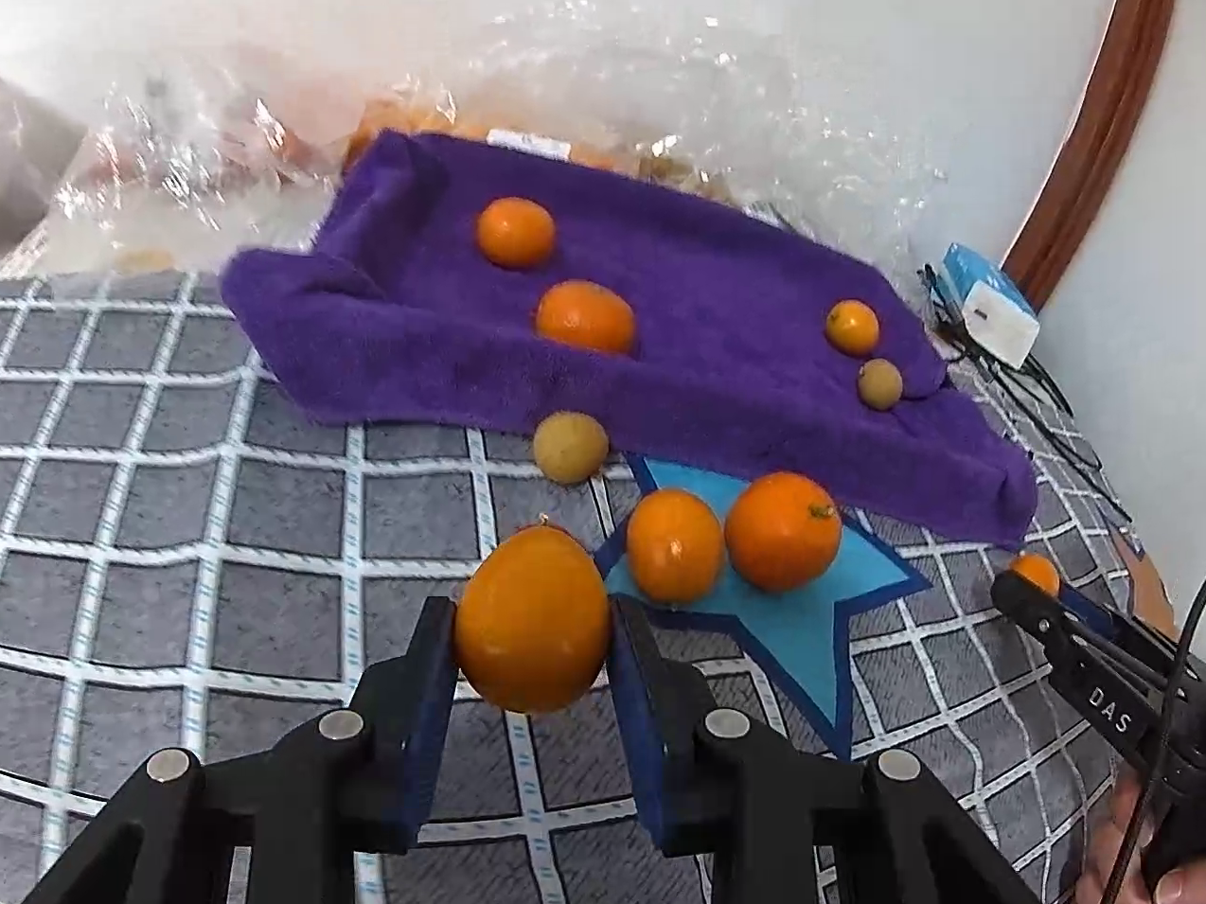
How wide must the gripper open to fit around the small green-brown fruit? 2.5 centimeters wide.
